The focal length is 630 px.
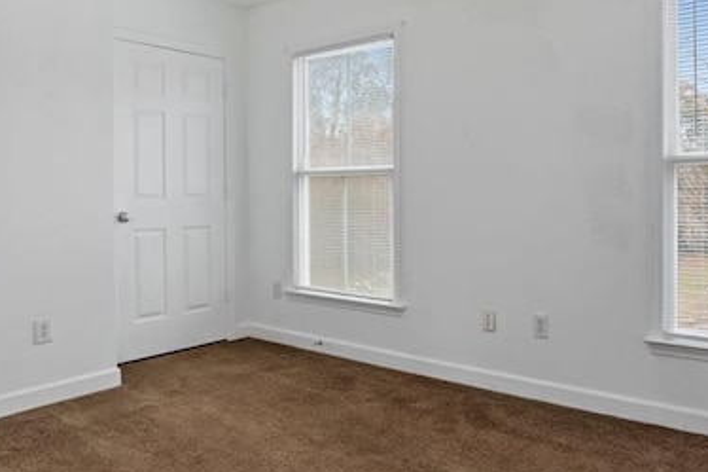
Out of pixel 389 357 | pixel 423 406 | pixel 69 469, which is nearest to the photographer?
pixel 69 469

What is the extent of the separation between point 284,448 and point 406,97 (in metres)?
2.03

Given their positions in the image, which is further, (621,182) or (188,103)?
(188,103)

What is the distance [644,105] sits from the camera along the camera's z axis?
9.12 ft

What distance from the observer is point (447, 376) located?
12.0 feet

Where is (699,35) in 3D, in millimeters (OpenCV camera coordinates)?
(1563, -904, 2638)

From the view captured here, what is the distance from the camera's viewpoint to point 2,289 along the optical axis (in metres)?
3.42

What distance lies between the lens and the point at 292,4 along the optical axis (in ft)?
14.5

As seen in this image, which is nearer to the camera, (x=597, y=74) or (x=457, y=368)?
(x=597, y=74)

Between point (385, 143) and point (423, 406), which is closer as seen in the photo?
point (423, 406)

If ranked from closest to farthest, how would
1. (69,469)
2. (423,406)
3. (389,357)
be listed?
(69,469)
(423,406)
(389,357)

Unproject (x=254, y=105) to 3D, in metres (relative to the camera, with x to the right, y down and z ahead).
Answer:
(-0.72, -0.98, 4.75)

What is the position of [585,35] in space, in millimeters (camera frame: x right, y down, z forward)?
(1147, -992, 2952)

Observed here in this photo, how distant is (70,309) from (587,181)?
2.81m

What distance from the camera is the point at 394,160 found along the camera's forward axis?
3840mm

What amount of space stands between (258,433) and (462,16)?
238cm

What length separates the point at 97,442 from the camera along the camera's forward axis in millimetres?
3033

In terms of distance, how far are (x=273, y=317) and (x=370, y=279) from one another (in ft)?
3.16

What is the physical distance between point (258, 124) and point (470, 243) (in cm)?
202

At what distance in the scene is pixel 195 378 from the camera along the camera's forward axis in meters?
3.92

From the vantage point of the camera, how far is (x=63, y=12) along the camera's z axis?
3.52 m

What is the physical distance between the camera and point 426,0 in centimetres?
359

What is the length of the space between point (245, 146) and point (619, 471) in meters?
3.39
